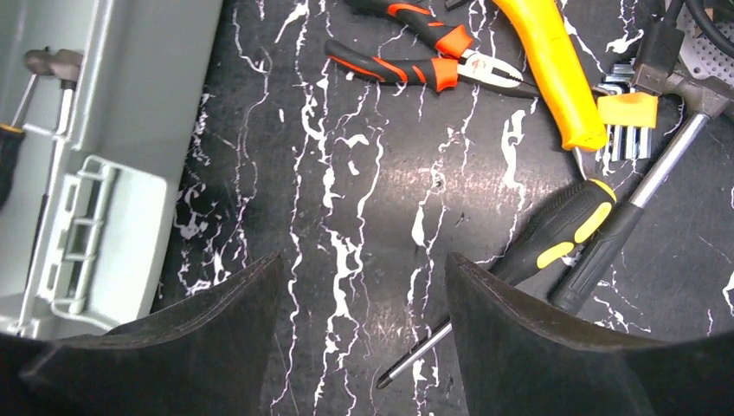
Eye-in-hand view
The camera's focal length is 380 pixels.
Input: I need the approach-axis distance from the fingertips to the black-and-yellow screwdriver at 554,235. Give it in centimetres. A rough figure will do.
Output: 5 centimetres
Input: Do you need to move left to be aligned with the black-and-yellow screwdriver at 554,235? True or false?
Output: false
